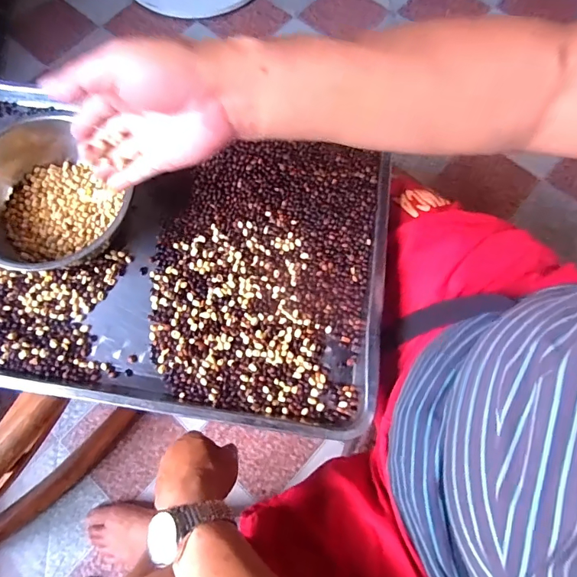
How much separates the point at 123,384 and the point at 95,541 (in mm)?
473

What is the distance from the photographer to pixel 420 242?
0.508 meters

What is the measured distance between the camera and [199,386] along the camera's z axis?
457mm

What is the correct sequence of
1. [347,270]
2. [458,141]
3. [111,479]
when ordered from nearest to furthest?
1. [458,141]
2. [347,270]
3. [111,479]

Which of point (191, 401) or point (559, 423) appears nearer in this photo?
point (559, 423)

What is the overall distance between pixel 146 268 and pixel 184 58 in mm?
286

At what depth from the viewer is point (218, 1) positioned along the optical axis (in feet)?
3.756

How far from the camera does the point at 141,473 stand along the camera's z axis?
79.3cm

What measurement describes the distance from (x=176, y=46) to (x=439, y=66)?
17.5 cm

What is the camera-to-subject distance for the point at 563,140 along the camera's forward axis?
329 mm

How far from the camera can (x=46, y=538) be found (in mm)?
736

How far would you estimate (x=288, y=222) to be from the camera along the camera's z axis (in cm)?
52.2

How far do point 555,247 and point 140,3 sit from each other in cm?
123.6

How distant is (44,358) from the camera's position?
446 millimetres

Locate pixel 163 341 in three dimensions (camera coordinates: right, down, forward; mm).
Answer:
(-143, 60, 470)

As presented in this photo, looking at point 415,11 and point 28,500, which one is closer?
point 28,500

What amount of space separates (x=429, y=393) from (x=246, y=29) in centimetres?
112.6

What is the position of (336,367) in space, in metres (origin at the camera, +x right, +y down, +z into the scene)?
(0.051, 0.089, 0.485)

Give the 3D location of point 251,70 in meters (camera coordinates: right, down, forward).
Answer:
(-0.025, -0.142, 0.276)

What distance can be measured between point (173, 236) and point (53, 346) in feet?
0.615

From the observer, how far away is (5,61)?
1.094m

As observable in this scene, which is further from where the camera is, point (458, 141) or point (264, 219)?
point (264, 219)

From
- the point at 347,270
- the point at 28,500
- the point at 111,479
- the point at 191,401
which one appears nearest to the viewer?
the point at 191,401
